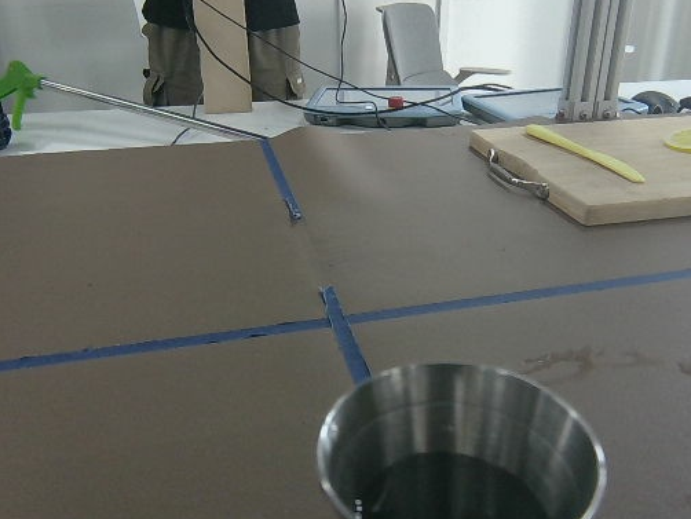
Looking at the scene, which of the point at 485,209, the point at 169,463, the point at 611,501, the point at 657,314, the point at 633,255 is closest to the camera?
the point at 611,501

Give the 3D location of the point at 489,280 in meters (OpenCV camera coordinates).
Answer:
(0.093, 0.013, 0.412)

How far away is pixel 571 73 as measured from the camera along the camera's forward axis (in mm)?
744

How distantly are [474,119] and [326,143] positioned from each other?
58.1 cm

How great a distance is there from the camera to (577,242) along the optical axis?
0.462 metres

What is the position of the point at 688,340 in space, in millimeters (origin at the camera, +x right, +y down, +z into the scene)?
(189, 45, 345)

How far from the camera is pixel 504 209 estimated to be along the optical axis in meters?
0.522

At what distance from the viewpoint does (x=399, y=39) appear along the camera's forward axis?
2170 millimetres

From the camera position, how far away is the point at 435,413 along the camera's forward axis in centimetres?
14.0

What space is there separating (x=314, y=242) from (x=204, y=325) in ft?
0.411

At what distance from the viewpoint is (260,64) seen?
1.622 meters

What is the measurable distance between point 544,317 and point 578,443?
26.2 cm

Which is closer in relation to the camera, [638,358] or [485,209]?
[638,358]

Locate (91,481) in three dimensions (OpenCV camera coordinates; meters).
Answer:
(-0.103, 0.090, 0.264)

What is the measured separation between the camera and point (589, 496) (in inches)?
4.36

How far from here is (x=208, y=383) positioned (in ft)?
1.054

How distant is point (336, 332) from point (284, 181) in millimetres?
265

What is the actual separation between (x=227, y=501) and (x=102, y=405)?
0.092m

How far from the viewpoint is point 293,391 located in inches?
12.35

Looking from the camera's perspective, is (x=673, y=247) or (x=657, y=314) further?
(x=673, y=247)

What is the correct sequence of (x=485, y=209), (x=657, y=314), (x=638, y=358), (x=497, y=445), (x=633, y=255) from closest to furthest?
(x=497, y=445), (x=638, y=358), (x=657, y=314), (x=633, y=255), (x=485, y=209)

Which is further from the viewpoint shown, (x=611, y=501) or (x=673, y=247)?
(x=673, y=247)

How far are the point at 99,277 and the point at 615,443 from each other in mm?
325
